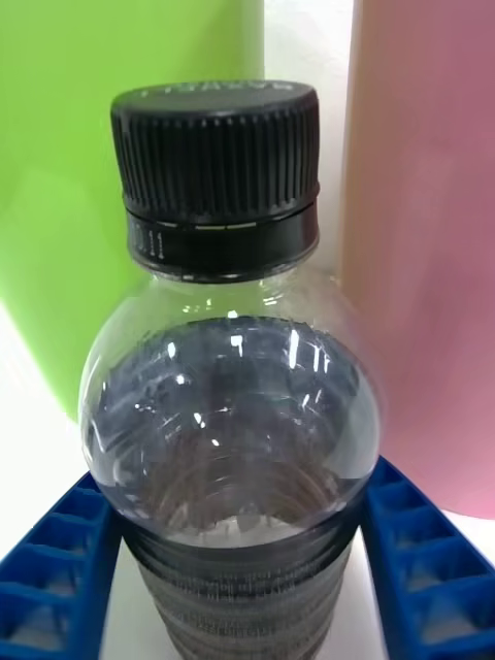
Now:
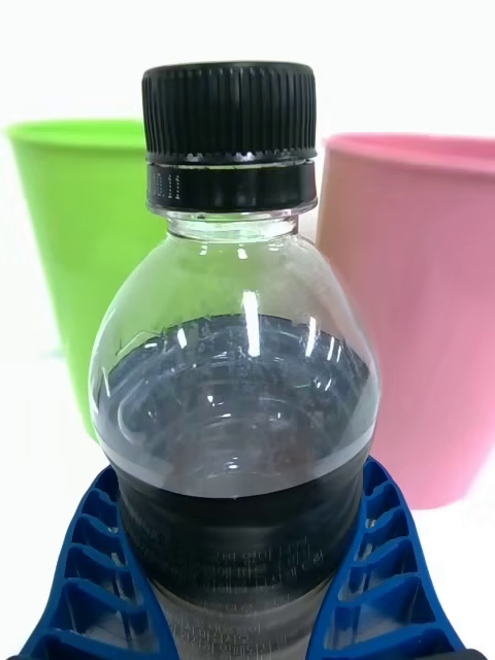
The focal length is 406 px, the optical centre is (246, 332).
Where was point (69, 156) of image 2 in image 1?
out of view
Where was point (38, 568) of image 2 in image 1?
out of view
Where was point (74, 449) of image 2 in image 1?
[38, 424]
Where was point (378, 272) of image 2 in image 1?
[463, 127]
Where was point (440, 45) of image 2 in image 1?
out of view
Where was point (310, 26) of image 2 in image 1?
out of view
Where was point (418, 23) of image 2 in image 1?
out of view
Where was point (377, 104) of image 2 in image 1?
out of view
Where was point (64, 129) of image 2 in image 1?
out of view
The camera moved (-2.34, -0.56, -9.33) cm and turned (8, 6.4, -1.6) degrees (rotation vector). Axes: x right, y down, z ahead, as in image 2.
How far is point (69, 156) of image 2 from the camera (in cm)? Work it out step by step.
Same point in image 1: out of view, so can't triangulate
Depth by eye ~ 19.7 cm
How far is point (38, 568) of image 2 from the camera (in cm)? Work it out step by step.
Same point in image 1: out of view, so can't triangulate
Depth by eye ~ 23.6 cm
